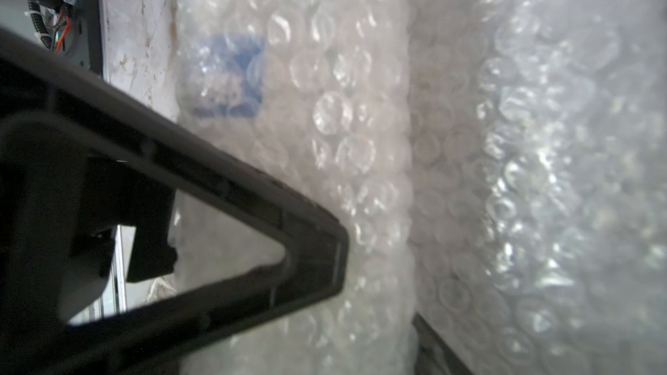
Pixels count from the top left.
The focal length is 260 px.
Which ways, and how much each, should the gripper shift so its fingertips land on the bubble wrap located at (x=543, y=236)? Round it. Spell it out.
Right by eight centimetres, up by three centimetres and forward by one centimetre.
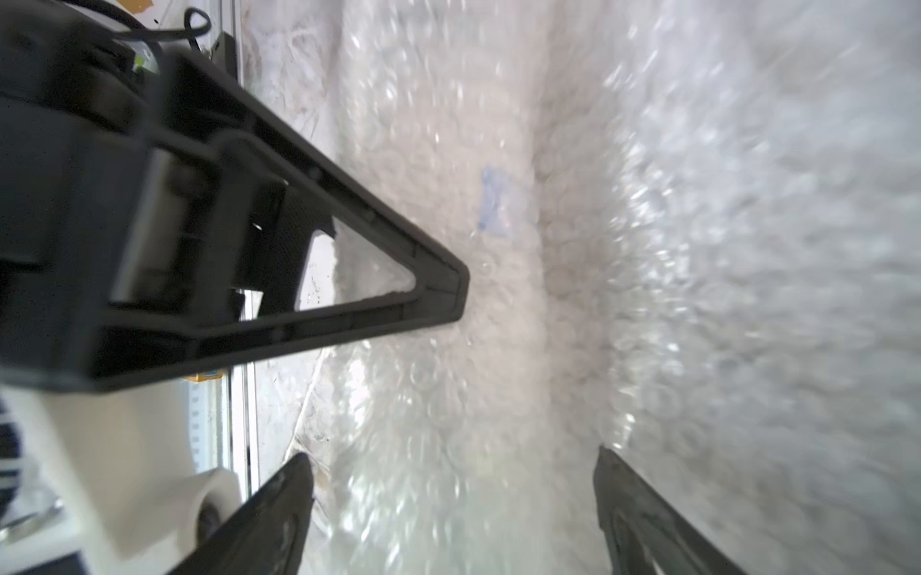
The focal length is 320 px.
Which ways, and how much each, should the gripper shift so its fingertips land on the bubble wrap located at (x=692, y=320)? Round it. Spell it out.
Right by eight centimetres, up by three centimetres and forward by three centimetres.
